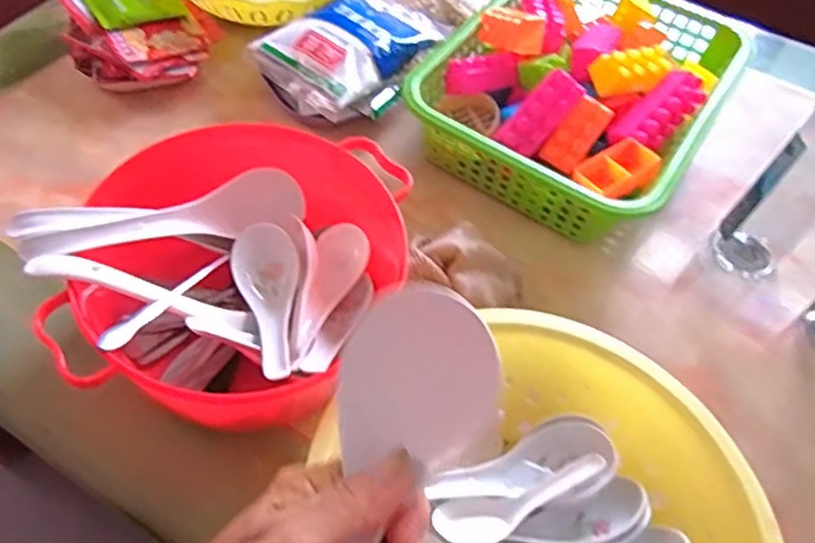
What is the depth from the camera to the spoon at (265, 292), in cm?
46.7
